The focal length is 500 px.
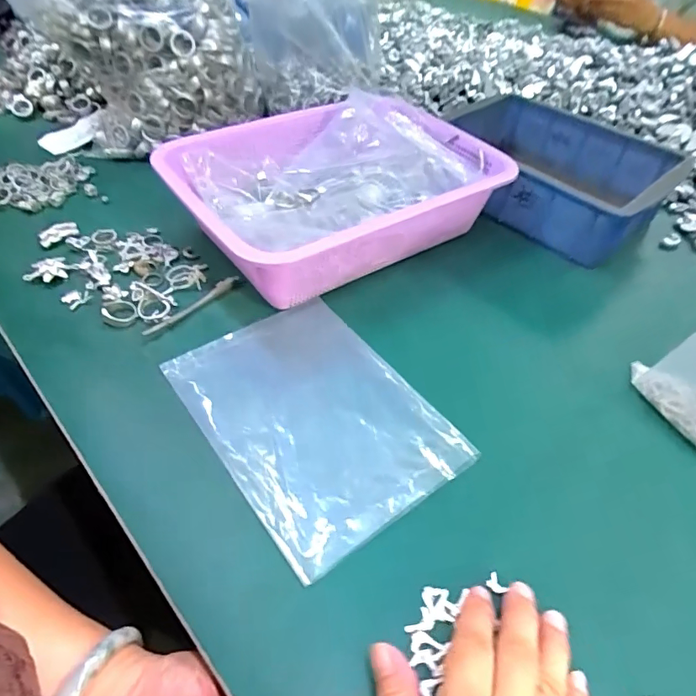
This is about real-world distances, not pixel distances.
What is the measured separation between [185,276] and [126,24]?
28.3 cm

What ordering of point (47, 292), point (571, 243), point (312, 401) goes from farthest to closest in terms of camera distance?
point (571, 243) → point (47, 292) → point (312, 401)

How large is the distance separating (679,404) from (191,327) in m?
0.386

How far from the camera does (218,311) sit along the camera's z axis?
43.7 centimetres

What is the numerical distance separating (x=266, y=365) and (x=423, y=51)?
72.9 centimetres

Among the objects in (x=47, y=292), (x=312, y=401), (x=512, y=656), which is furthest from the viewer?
(x=47, y=292)

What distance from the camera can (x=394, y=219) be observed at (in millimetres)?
410

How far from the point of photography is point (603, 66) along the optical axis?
2.246 feet

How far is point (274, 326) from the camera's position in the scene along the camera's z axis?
41.8 centimetres

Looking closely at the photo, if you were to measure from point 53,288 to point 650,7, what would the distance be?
3.639 feet

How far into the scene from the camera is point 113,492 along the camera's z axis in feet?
1.633

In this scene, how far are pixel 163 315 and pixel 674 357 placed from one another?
401 mm

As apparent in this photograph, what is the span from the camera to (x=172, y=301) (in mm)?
437

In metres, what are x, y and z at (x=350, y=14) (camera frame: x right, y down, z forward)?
(0.004, -0.427, 0.641)

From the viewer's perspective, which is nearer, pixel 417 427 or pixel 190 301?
pixel 417 427

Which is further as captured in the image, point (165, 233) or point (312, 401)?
point (165, 233)

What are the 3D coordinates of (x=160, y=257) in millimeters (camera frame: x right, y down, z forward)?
(-178, -86, 475)

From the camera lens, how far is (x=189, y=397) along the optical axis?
0.373 metres

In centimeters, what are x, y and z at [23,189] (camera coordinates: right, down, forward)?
(-35.1, -17.1, 54.1)

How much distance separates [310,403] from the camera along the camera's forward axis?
1.217ft

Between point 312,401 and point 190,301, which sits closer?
point 312,401

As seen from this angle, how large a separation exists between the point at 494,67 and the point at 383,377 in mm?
627

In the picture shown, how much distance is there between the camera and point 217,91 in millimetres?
542
